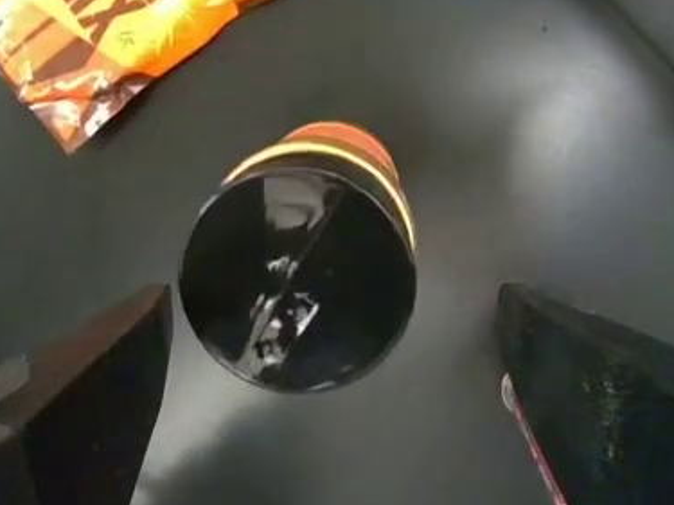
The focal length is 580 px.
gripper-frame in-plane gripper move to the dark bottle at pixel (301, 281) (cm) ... 0.7 to the left / 1.0 up
